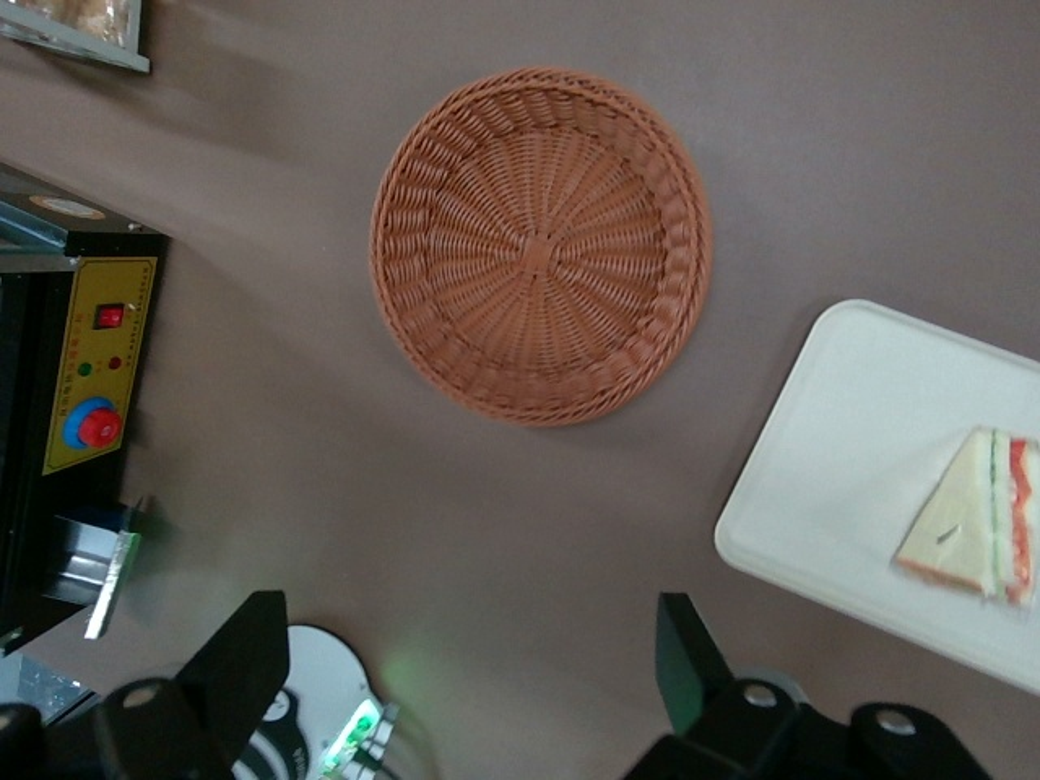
**Question:** Relative to the camera, where is the sandwich? Axes are x right, y down, z forward; units are inches.
**Answer:** 14.3, 4.6, 20.2

